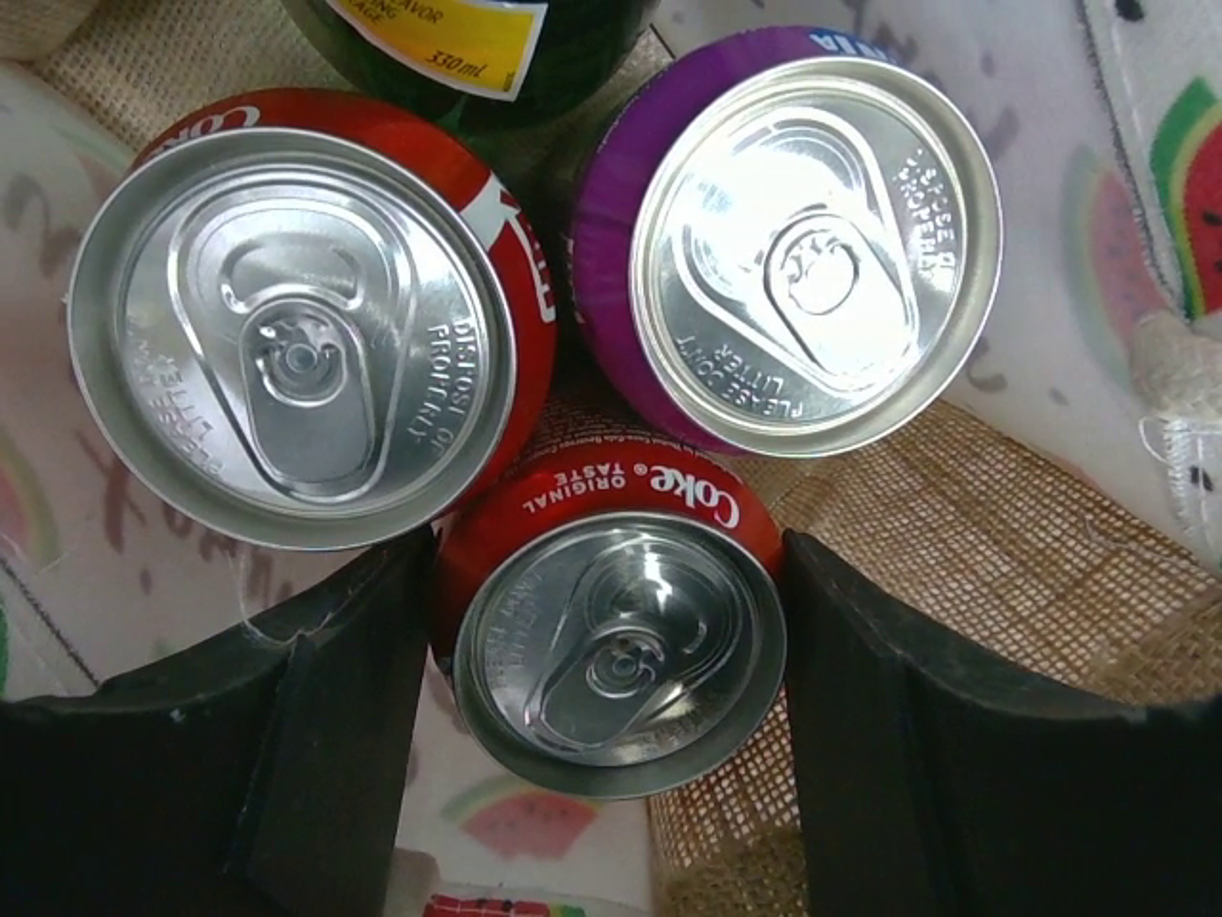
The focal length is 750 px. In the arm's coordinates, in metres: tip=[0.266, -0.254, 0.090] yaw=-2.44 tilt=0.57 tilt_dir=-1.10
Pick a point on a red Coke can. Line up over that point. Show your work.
Red Coke can: pixel (621, 640)
Going straight down, the gripper lands at: (599, 546)
Gap right in the image ≈ -0.002 m
Gap up in the image ≈ 0.001 m
Image right, in the arm's axes = (cos(yaw), sin(yaw)) = (cos(-2.44), sin(-2.44)) = (-0.764, -0.645)
Image up, in the arm's axes = (-sin(yaw), cos(yaw)) = (0.645, -0.764)
Move = gap right × image right + gap up × image up = -0.002 × (-0.764, -0.645) + 0.001 × (0.645, -0.764) = (0.002, 0.001) m
Goal = tip + move = (0.266, -0.254) + (0.002, 0.001) = (0.268, -0.253) m
Distance to move = √(0.002² + 0.001²) = 0.002 m
Lined up already (within 0.02 m)? 0.002 < 0.02, so yes
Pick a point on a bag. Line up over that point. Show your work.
Bag: pixel (993, 537)
Going straight down, the gripper lands at: (599, 546)
Gap right in the image ≈ 0.078 m
Gap up in the image ≈ 0.002 m
Image right, in the arm's axes = (cos(yaw), sin(yaw)) = (cos(-2.44), sin(-2.44)) = (-0.764, -0.645)
Image up, in the arm's axes = (-sin(yaw), cos(yaw)) = (0.645, -0.764)
Move = gap right × image right + gap up × image up = 0.078 × (-0.764, -0.645) + 0.002 × (0.645, -0.764) = (-0.058, -0.052) m
Goal = tip + move = (0.266, -0.254) + (-0.058, -0.052) = (0.208, -0.306) m
Distance to move = √((-0.058)² + (-0.052)²) = 0.078 m
Lined up already (within 0.02 m)? 0.078 ≥ 0.02, so no
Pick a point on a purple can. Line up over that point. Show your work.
Purple can: pixel (812, 251)
Going straight down, the gripper lands at: (599, 546)
Gap right in the image ≈ 0.025 m
Gap up in the image ≈ 0.059 m
Image right, in the arm's axes = (cos(yaw), sin(yaw)) = (cos(-2.44), sin(-2.44)) = (-0.764, -0.645)
Image up, in the arm's axes = (-sin(yaw), cos(yaw)) = (0.645, -0.764)
Move = gap right × image right + gap up × image up = 0.025 × (-0.764, -0.645) + 0.059 × (0.645, -0.764) = (0.019, -0.061) m
Goal = tip + move = (0.266, -0.254) + (0.019, -0.061) = (0.285, -0.315) m
Distance to move = √(0.019² + (-0.061)²) = 0.064 m
Lined up already (within 0.02 m)? 0.064 ≥ 0.02, so no
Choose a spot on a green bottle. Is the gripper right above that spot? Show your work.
Green bottle: pixel (461, 46)
Going straight down, the gripper lands at: (599, 546)
Gap right in the image ≈ -0.021 m
Gap up in the image ≈ 0.083 m
Image right, in the arm's axes = (cos(yaw), sin(yaw)) = (cos(-2.44), sin(-2.44)) = (-0.764, -0.645)
Image up, in the arm's axes = (-sin(yaw), cos(yaw)) = (0.645, -0.764)
Move = gap right × image right + gap up × image up = -0.021 × (-0.764, -0.645) + 0.083 × (0.645, -0.764) = (0.070, -0.050) m
Goal = tip + move = (0.266, -0.254) + (0.070, -0.050) = (0.336, -0.304) m
Distance to move = √(0.070² + (-0.050)²) = 0.086 m
Lined up (within 0.02 m)? 0.086 ≥ 0.02, so no
